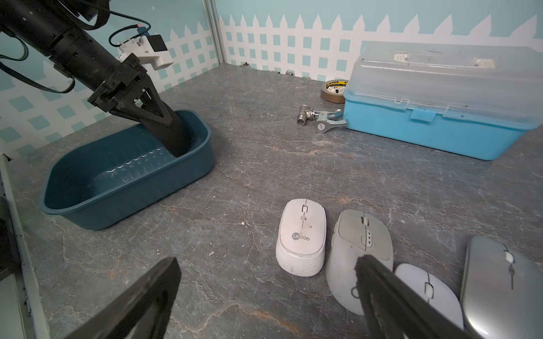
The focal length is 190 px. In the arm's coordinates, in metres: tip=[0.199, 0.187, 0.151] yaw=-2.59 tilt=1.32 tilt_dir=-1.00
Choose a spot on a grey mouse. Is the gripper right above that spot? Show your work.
Grey mouse: at (489, 273)
Going straight down, the gripper lands at: (281, 335)
Gap right in the picture ≈ 0.220 m
Gap up in the picture ≈ 0.042 m
Picture right, in the arm's axes = (cos(yaw), sin(yaw)) = (cos(-2.59), sin(-2.59)) = (-0.852, -0.524)
Picture up, in the arm's axes = (-sin(yaw), cos(yaw)) = (0.524, -0.852)
Move = gap right × picture right + gap up × picture up = 0.220 × (-0.852, -0.524) + 0.042 × (0.524, -0.852) = (-0.165, -0.151) m
Target = tip + move = (0.199, 0.187) + (-0.165, -0.151) = (0.034, 0.036) m
Length of the move = √((-0.165)² + (-0.151)²) = 0.224 m
Lined up (within 0.02 m)? 0.224 ≥ 0.02, so no
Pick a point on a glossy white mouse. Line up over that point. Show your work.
Glossy white mouse: at (302, 225)
Going straight down, the gripper lands at: (281, 335)
Gap right in the picture ≈ 0.033 m
Gap up in the picture ≈ 0.094 m
Picture right, in the arm's axes = (cos(yaw), sin(yaw)) = (cos(-2.59), sin(-2.59)) = (-0.852, -0.524)
Picture up, in the arm's axes = (-sin(yaw), cos(yaw)) = (0.524, -0.852)
Move = gap right × picture right + gap up × picture up = 0.033 × (-0.852, -0.524) + 0.094 × (0.524, -0.852) = (0.021, -0.097) m
Target = tip + move = (0.199, 0.187) + (0.021, -0.097) = (0.220, 0.090) m
Length of the move = √(0.021² + (-0.097)²) = 0.099 m
Lined up to begin with (within 0.02 m)? 0.099 ≥ 0.02, so no
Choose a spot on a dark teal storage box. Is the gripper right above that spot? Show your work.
Dark teal storage box: at (121, 172)
Going straight down, the gripper lands at: (281, 335)
Gap right in the picture ≈ -0.311 m
Gap up in the picture ≈ 0.241 m
Picture right, in the arm's axes = (cos(yaw), sin(yaw)) = (cos(-2.59), sin(-2.59)) = (-0.852, -0.524)
Picture up, in the arm's axes = (-sin(yaw), cos(yaw)) = (0.524, -0.852)
Move = gap right × picture right + gap up × picture up = -0.311 × (-0.852, -0.524) + 0.241 × (0.524, -0.852) = (0.391, -0.042) m
Target = tip + move = (0.199, 0.187) + (0.391, -0.042) = (0.590, 0.145) m
Length of the move = √(0.391² + (-0.042)²) = 0.393 m
Lined up (within 0.02 m)? 0.393 ≥ 0.02, so no
